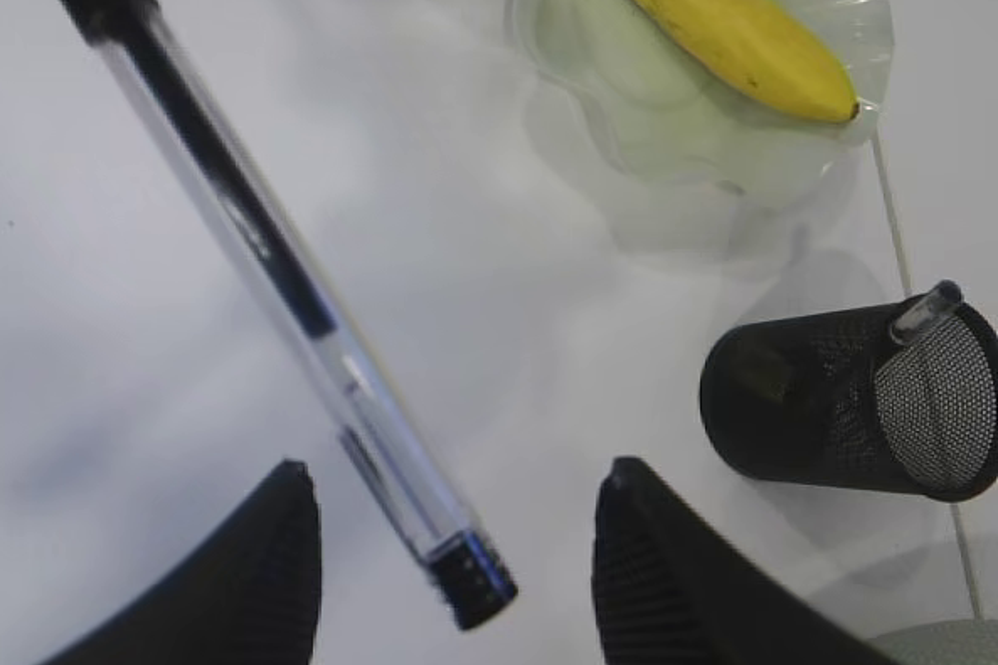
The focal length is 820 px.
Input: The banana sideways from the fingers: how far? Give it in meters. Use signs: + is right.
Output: +0.141
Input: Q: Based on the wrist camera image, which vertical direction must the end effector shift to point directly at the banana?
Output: up
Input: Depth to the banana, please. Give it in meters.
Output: 0.404
